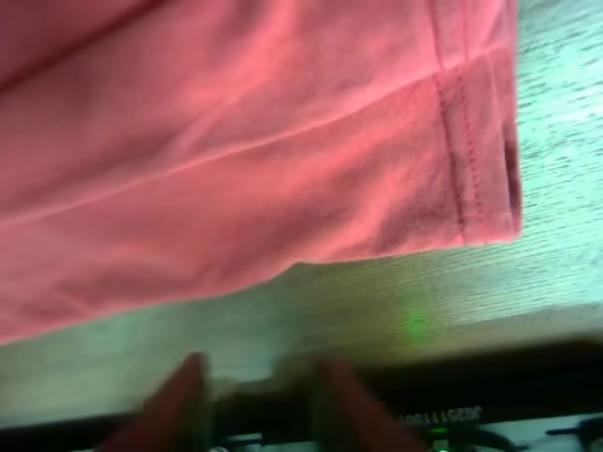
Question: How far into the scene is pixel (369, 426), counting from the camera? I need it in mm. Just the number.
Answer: 68

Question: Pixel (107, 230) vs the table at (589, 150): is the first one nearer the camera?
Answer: no

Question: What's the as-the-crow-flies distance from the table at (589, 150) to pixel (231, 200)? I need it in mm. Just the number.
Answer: 128

